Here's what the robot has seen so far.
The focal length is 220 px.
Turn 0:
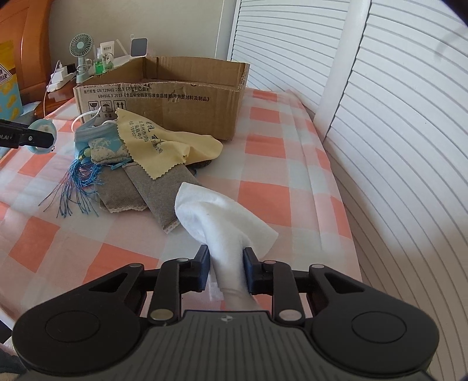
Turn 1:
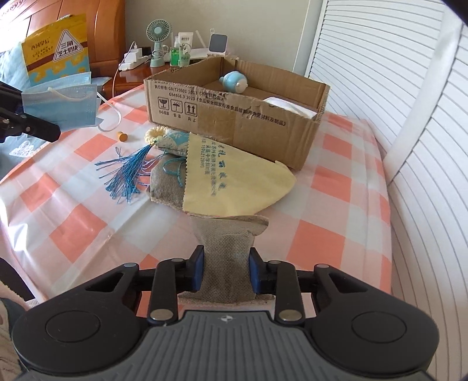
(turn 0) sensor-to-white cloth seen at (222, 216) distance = 6 inches.
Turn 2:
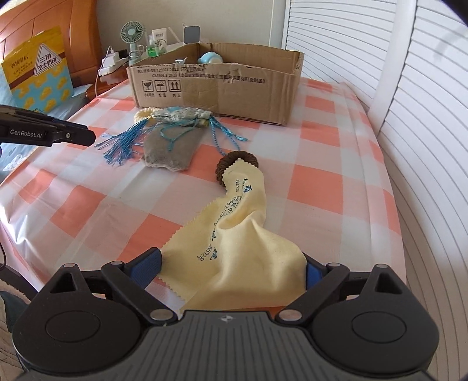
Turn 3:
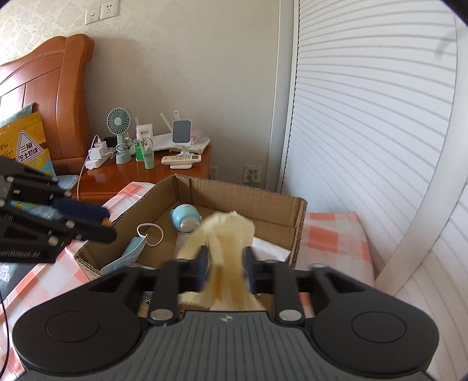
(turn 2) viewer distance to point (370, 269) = 6 inches.
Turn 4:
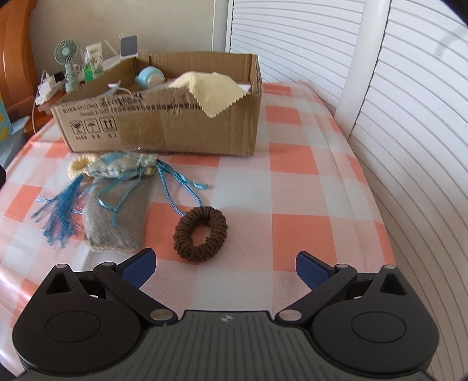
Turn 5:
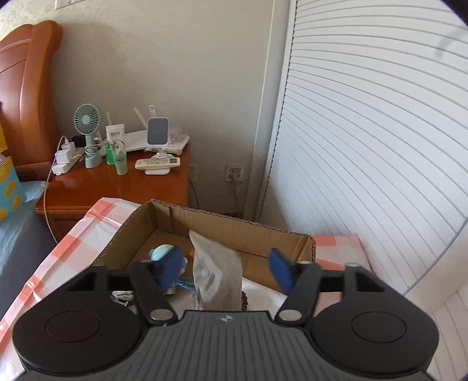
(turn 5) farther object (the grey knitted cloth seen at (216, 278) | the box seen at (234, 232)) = The box.
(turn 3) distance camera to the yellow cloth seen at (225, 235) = 6 inches.
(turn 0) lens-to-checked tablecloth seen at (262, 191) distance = 9 inches.
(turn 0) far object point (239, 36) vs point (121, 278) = Point (239, 36).
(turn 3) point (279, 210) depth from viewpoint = 14 inches.
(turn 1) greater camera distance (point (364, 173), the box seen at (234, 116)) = Point (364, 173).
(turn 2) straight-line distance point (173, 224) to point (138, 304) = 5 inches.
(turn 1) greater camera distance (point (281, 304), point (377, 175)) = Point (377, 175).
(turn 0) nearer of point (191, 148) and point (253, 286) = Point (253, 286).
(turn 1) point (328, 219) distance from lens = 9 inches.
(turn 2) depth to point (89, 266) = 6 inches.
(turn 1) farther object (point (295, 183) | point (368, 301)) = Point (295, 183).
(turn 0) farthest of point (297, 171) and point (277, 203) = Point (297, 171).
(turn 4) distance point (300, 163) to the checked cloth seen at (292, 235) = 4 inches.
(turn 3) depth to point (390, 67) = 10 inches.
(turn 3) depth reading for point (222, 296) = 5 inches.
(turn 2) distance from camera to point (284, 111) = 10 inches.
